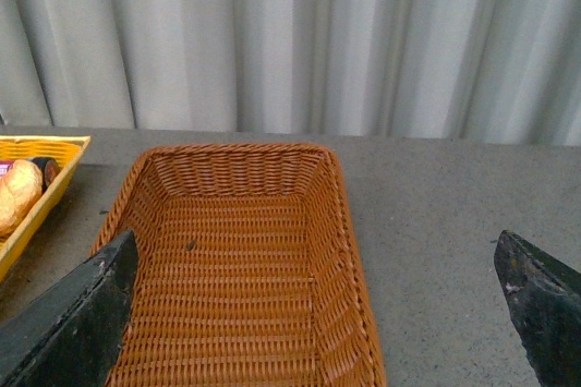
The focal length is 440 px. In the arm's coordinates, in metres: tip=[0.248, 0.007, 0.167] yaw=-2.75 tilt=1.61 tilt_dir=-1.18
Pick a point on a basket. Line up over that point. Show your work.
Basket: pixel (251, 307)
Going straight down, the gripper lands: below the picture
Error right in the picture: about -0.034 m
Error up in the picture: about 0.208 m
Picture right, in the arm's axes = (cos(yaw), sin(yaw)) = (cos(-2.75), sin(-2.75)) = (-0.924, -0.382)
Picture up, in the arm's axes = (-sin(yaw), cos(yaw)) = (0.382, -0.924)
Move = error right * picture right + error up * picture up = -0.034 * (-0.924, -0.382) + 0.208 * (0.382, -0.924) = (0.111, -0.179) m
New position = tip + move = (0.248, 0.007) + (0.111, -0.179) = (0.359, -0.172) m
Length of the move = sqrt(0.111^2 + (-0.179)^2) = 0.211 m
Already lined up (within 0.02 m)? 0.211 >= 0.02, so no
